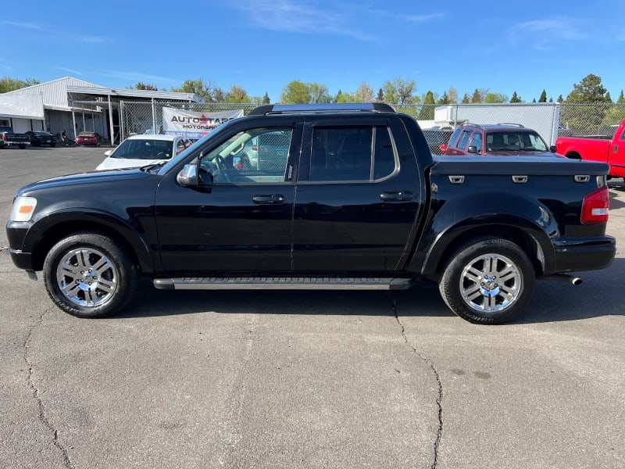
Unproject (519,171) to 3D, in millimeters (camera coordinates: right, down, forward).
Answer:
(1820, -552, 4094)

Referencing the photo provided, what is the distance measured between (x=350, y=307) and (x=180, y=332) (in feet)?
5.48

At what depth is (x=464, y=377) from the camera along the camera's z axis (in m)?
3.36

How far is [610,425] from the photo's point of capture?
282cm

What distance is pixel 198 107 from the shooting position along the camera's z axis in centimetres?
1802

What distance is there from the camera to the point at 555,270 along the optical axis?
4.25 metres

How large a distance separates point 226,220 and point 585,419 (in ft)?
9.89

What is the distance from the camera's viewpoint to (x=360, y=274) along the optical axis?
434 cm

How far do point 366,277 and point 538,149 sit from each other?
7696 millimetres

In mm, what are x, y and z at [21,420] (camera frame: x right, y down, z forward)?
(-1757, 1125, 2816)

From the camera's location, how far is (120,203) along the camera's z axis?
4113mm

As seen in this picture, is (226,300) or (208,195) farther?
(226,300)

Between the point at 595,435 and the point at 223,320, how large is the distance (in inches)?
118

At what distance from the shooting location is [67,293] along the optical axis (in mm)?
4305

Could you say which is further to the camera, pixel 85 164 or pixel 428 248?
pixel 85 164

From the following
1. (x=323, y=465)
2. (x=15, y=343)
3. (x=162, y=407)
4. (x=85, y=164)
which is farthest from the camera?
(x=85, y=164)

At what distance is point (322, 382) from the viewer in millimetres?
3279

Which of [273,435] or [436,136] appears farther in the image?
[436,136]

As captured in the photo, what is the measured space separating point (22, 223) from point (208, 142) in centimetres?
183

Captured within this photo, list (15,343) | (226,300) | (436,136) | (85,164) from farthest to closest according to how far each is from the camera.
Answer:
(85,164) → (436,136) → (226,300) → (15,343)

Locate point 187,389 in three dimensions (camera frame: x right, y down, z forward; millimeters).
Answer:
(-856, 1059, 3186)

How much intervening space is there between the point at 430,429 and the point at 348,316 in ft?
5.83

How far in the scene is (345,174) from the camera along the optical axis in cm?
418
